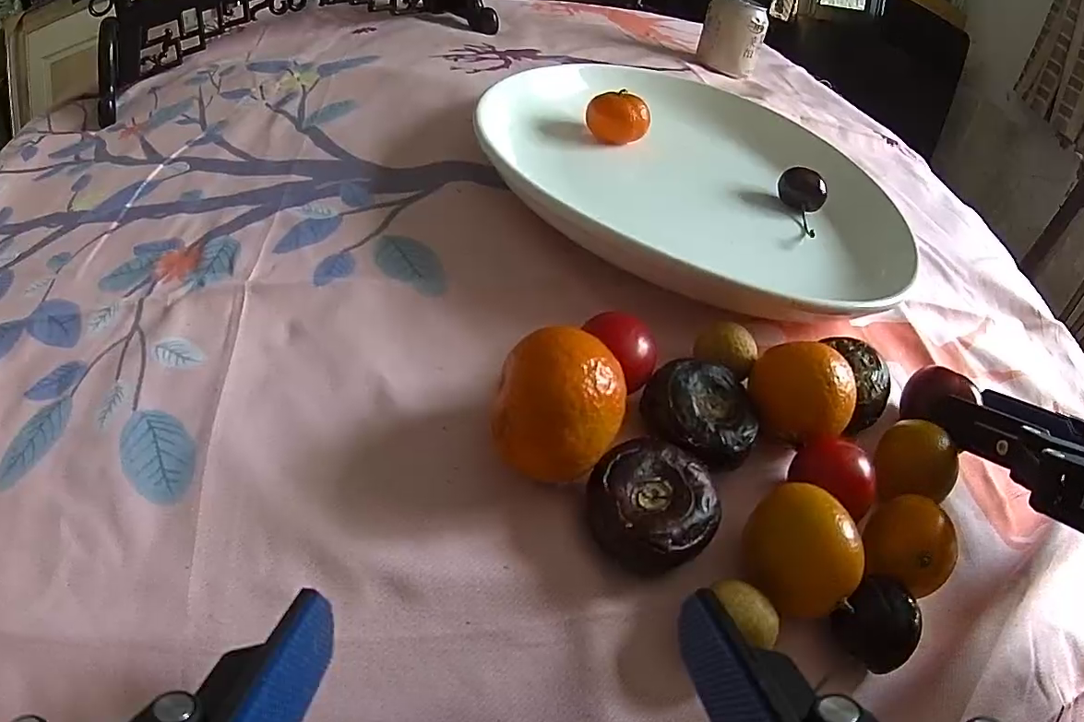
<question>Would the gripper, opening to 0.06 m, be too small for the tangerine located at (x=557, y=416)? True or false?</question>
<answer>False.</answer>
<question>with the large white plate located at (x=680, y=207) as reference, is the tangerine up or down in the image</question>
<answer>down</answer>
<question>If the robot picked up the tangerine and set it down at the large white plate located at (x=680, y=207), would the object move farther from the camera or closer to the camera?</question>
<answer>farther</answer>
